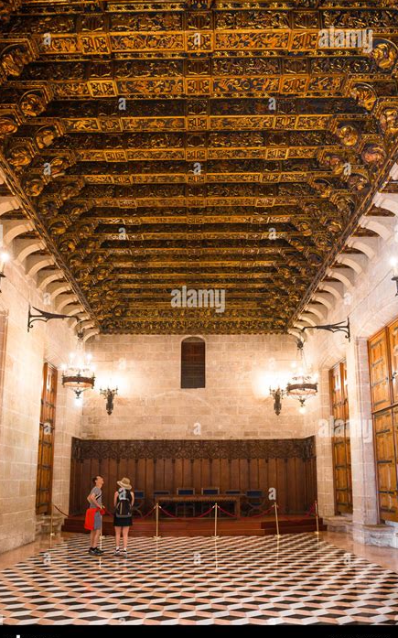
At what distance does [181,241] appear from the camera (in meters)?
13.1

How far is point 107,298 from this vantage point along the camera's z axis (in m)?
16.1

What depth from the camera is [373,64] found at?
7245 mm

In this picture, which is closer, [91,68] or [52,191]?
[91,68]

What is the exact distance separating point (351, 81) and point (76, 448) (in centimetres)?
1323

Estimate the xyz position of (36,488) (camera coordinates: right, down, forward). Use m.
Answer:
(-3.57, 3.71, 13.49)

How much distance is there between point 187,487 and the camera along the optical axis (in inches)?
698

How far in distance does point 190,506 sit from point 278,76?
484 inches

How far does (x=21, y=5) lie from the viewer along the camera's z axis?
6363mm

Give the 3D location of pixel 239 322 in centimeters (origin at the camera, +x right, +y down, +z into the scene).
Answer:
(122, 11, 1874)

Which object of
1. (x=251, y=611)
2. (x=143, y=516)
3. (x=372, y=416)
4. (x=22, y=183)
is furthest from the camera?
(x=143, y=516)

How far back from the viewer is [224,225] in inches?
494

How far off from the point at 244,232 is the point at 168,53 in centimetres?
552

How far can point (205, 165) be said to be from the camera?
9773 millimetres

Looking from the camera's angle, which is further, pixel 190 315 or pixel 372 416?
pixel 190 315

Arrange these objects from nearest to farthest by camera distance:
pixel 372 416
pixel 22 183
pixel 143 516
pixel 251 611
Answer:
1. pixel 251 611
2. pixel 22 183
3. pixel 372 416
4. pixel 143 516

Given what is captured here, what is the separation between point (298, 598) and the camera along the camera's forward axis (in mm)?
6922

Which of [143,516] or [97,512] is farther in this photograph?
[143,516]

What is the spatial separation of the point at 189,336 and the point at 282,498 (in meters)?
5.51

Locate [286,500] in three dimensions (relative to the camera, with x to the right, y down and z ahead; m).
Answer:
(2.53, 5.22, 17.77)

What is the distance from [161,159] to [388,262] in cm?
420

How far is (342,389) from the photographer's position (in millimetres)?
15053

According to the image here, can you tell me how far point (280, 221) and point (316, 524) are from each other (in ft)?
25.3
